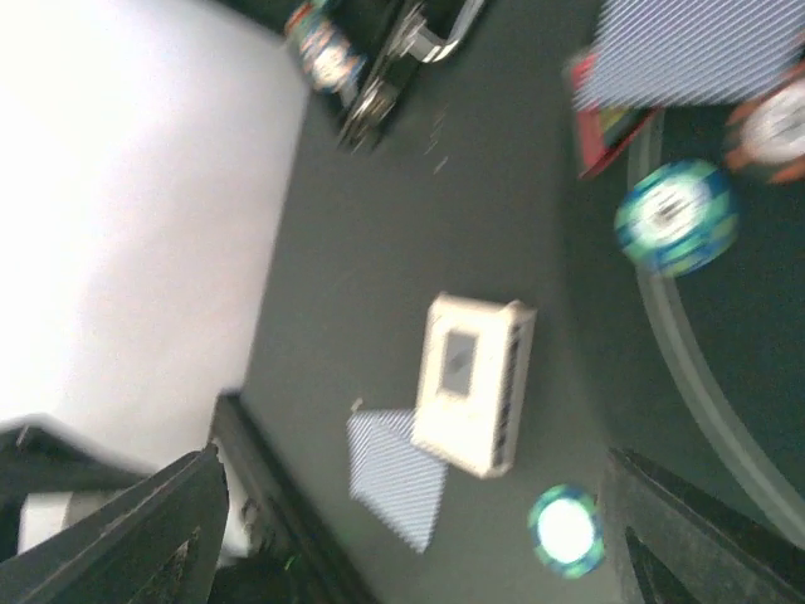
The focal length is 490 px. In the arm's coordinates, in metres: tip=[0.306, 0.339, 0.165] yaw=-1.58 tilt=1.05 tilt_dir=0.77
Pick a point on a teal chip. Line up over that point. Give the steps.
Teal chip: pixel (562, 519)
Spot straight below the gripper: (723, 439)
Error right in the picture ≈ -0.077 m
Error up in the picture ≈ -0.041 m
Picture right, in the arm's axes = (cos(yaw), sin(yaw)) = (cos(-1.58), sin(-1.58)) = (-0.009, -1.000)
Picture up, in the arm's axes = (-sin(yaw), cos(yaw)) = (1.000, -0.009)
Move = error right × picture right + error up × picture up = -0.077 × (-0.009, -1.000) + (-0.041) × (1.000, -0.009) = (-0.040, 0.077) m
Target = tip + move = (0.306, 0.339) + (-0.040, 0.077) = (0.266, 0.416) m
Distance to move = √((-0.040)² + 0.077²) = 0.087 m
Lined up to begin with (within 0.02 m)? 0.087 ≥ 0.02, so no
